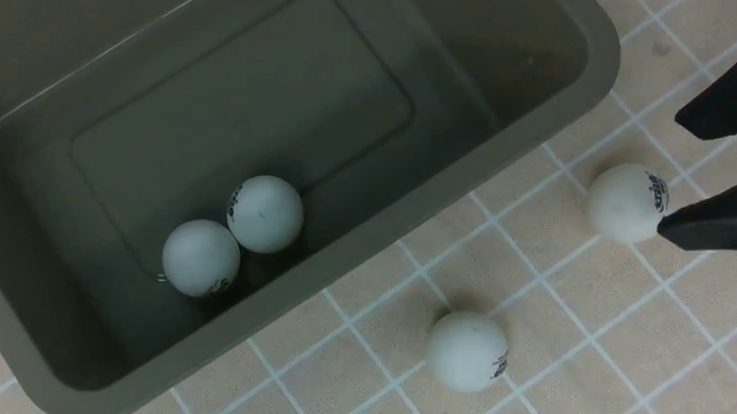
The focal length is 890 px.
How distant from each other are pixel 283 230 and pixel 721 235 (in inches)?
7.73

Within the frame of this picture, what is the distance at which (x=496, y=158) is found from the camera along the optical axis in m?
0.396

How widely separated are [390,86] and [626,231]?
0.479 ft

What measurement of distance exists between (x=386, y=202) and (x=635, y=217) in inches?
4.84

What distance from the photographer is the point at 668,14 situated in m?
0.524

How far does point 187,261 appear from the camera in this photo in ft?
1.403

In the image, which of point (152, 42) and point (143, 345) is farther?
point (152, 42)

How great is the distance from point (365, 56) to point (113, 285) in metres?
0.188

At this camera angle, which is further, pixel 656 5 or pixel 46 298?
pixel 656 5

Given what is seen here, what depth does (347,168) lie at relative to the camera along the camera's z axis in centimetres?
48.3

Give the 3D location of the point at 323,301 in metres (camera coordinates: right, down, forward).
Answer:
(-0.023, 0.049, 0.462)

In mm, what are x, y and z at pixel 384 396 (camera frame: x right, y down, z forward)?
(8, 97, 449)

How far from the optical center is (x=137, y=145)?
47.9cm

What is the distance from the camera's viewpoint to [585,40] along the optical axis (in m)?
0.418

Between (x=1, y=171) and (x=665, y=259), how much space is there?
0.353 m

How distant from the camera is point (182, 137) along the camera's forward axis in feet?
1.583

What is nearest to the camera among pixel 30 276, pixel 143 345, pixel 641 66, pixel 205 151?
pixel 30 276

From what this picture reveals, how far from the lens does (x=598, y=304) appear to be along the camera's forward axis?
1.545 ft

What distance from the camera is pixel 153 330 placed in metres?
0.449

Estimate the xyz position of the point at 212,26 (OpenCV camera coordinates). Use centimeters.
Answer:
(-8.8, -10.2, 50.3)

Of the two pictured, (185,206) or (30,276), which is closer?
(30,276)

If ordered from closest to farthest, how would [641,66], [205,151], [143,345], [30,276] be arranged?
[30,276]
[143,345]
[205,151]
[641,66]

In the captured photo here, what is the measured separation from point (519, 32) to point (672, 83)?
0.360 ft
